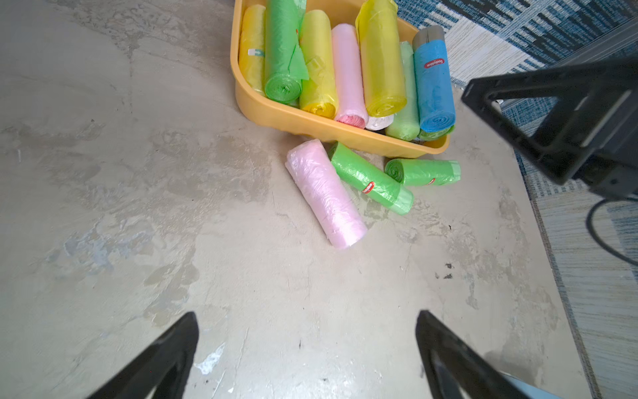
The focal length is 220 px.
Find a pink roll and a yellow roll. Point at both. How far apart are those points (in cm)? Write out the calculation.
Pink roll: at (309, 165), depth: about 27.3 cm
Yellow roll: at (377, 31), depth: about 27.5 cm
Offset across the image: about 17.7 cm
Depth offset = 27.5 - 27.3 = 0.2 cm
Straight-line distance = sqrt(offset across the image^2 + depth offset^2) = sqrt(17.7^2 + 0.2^2) = 17.7 cm
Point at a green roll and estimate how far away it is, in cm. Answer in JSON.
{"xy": [357, 172], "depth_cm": 30.8}
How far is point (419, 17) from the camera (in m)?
0.430
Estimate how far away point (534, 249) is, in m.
0.506
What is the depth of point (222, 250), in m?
0.250
